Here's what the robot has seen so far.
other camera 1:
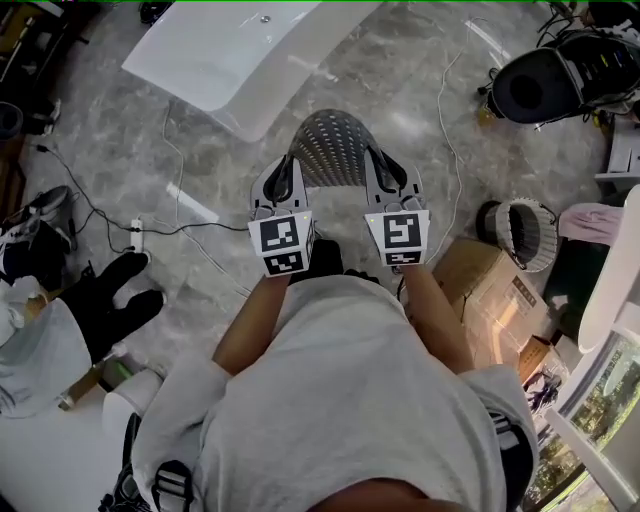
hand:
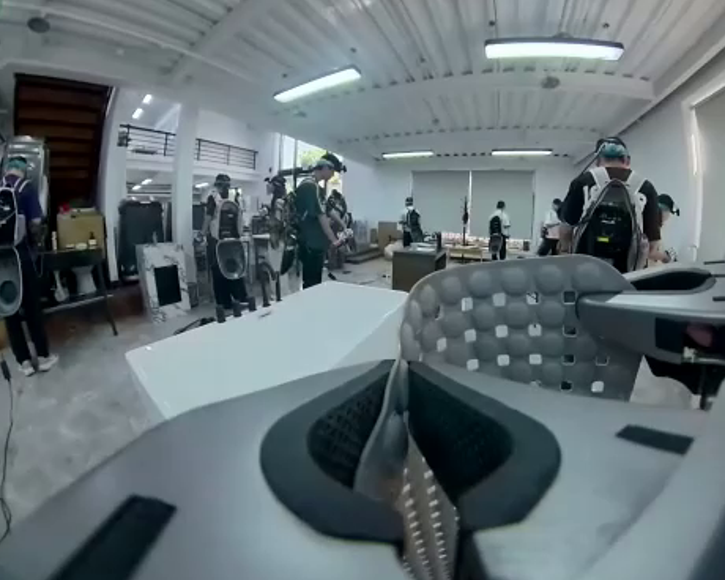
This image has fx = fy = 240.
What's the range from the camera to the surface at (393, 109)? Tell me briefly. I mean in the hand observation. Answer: 3.08 metres or so.
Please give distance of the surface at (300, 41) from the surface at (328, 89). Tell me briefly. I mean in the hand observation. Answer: Approximately 1.02 metres.
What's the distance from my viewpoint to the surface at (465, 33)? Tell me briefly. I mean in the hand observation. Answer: 1.27 metres or so.
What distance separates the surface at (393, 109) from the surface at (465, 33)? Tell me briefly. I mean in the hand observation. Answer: 1.94 metres or so.
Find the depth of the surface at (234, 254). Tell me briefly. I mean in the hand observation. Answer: Around 2.70 metres.
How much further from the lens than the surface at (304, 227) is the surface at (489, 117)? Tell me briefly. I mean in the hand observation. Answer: 0.76 metres, approximately.
